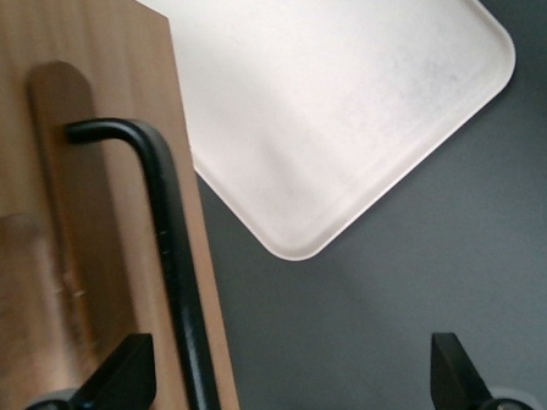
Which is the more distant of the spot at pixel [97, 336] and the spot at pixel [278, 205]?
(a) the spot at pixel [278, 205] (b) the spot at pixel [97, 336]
(a)
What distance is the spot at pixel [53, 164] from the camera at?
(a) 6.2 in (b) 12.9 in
(a)
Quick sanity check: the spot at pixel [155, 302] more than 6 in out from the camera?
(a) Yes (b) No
(a)
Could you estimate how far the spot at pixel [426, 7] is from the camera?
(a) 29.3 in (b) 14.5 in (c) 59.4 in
(b)
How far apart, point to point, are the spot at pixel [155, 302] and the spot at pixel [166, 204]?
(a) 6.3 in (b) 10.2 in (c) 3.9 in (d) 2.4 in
(d)
